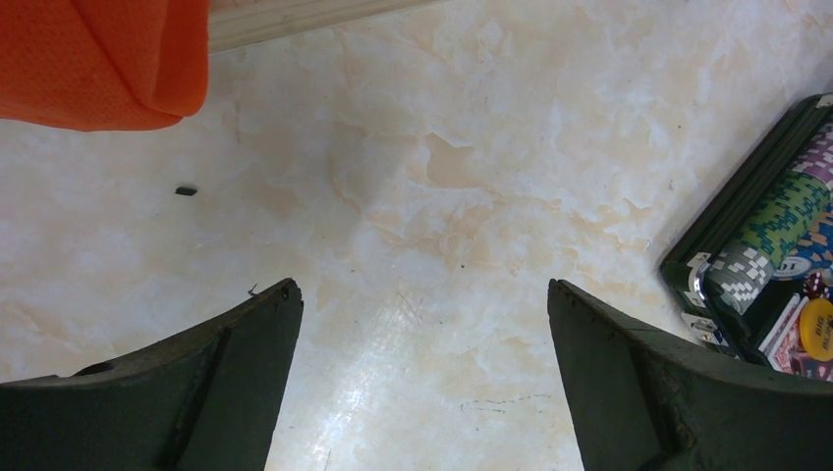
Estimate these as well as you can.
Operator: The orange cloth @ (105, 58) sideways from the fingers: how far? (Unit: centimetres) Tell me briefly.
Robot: 8 cm to the left, more or less.
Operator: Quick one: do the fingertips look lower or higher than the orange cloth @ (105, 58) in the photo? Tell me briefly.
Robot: In the photo, the fingertips appear lower than the orange cloth @ (105, 58).
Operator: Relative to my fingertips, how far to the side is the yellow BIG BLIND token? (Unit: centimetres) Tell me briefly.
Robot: Estimate: 31 cm to the right.
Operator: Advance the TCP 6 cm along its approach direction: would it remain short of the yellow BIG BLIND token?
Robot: yes
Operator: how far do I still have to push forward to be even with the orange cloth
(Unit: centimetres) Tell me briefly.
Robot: Around 2 cm forward.
